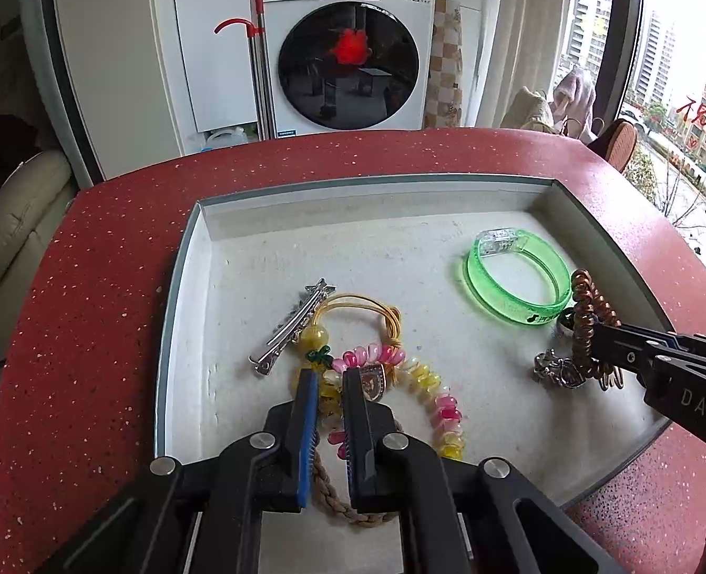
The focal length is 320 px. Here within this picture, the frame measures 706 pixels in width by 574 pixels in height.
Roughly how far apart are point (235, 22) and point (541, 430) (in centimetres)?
95.7

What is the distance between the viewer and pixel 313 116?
104.4cm

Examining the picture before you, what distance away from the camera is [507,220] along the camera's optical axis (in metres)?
0.24

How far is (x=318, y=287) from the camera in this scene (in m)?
0.18

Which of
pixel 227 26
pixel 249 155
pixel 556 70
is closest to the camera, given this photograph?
pixel 249 155

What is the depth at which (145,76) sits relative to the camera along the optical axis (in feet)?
1.78

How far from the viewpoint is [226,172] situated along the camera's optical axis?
0.932 feet

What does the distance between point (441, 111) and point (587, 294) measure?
1315mm

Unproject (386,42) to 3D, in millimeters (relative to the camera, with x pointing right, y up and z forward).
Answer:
(131, 841, 882)

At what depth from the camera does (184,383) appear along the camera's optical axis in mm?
129

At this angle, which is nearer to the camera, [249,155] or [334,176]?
[334,176]

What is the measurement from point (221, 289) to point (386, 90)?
44.42 inches

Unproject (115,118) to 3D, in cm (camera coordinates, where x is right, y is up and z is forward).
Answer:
(-60.1, 44.5, 58.4)

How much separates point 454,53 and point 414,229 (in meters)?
1.24

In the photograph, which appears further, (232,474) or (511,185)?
(511,185)

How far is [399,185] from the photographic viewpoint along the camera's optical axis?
21.6 centimetres

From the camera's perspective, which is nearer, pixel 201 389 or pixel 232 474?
pixel 232 474

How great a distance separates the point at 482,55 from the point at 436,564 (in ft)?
5.30

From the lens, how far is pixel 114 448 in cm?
11.8

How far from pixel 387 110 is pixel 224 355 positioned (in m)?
1.19

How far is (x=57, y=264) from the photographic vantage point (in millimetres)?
201

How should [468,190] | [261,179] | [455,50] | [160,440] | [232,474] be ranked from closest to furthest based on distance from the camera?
[232,474] < [160,440] < [468,190] < [261,179] < [455,50]

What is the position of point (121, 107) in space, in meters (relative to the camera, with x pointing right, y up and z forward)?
(-0.575, 0.464, 0.573)
